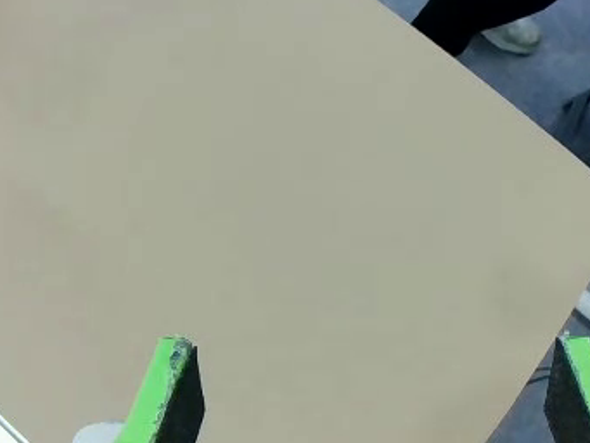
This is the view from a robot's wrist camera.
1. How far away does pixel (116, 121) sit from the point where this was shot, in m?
0.626 meters
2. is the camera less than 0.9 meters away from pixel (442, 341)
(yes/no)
yes
